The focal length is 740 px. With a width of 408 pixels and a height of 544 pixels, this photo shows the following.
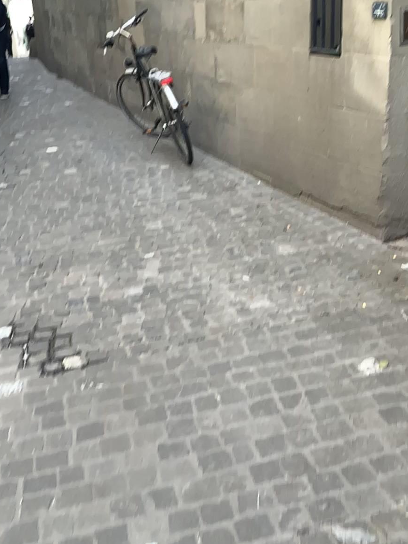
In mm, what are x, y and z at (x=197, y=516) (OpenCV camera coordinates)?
(-17, 698, 2177)

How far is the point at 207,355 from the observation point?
304 cm

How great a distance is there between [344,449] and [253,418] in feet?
1.16

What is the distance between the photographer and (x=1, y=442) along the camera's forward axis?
2639 mm

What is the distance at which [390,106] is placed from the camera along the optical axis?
12.3ft

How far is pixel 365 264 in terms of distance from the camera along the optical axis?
12.4 ft

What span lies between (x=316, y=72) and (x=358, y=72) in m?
0.44

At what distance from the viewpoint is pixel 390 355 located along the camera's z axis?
2890 mm

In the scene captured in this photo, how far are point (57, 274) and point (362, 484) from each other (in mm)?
2295

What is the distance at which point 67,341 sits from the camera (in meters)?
3.30

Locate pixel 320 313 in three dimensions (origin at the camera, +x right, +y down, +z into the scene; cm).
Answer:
(52, 18, 330)

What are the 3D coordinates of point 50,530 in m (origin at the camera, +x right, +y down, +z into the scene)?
(-0.44, 0.74, 2.20)

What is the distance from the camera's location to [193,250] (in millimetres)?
4175

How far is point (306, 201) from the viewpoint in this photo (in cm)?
481

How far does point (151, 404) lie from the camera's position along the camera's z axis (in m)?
2.74
